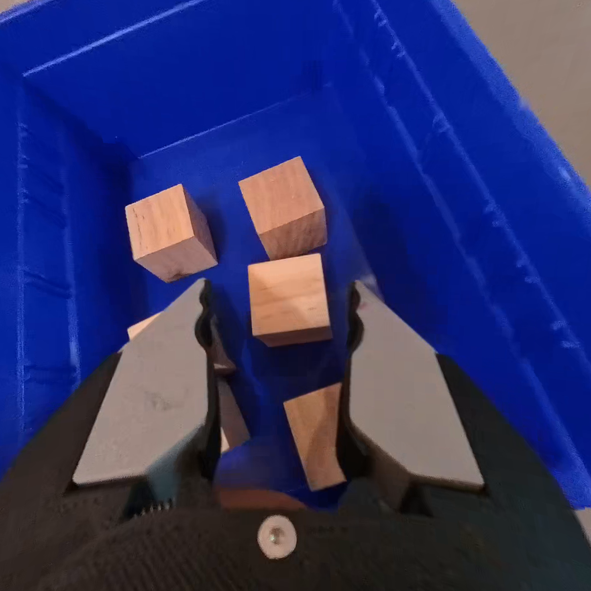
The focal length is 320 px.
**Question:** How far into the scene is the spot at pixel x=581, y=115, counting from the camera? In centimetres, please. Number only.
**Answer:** 21.9

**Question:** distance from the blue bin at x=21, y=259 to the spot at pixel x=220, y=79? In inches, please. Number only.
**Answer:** 6.8

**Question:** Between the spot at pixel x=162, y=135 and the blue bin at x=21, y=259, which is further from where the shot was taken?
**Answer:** spot at pixel x=162, y=135

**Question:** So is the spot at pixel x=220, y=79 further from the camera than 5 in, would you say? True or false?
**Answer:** true

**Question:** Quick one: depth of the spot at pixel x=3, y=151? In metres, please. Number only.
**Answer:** 0.164

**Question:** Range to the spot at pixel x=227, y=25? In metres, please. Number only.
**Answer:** 0.205

